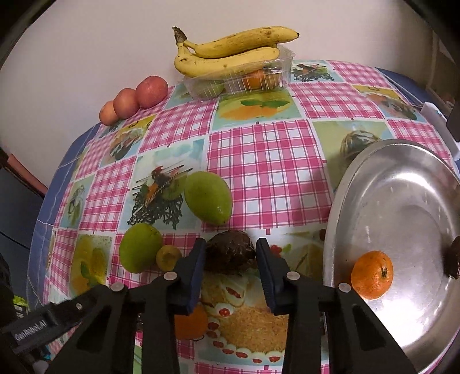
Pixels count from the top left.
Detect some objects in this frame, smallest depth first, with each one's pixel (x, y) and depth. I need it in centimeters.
1. green fruit: [139, 246]; 13.6 cm
2. green fruit: [207, 195]; 13.9 cm
3. green fruit: [177, 186]; 19.5 cm
4. yellow banana: [190, 64]; 21.0 cm
5. clear plastic container: [273, 74]; 21.5 cm

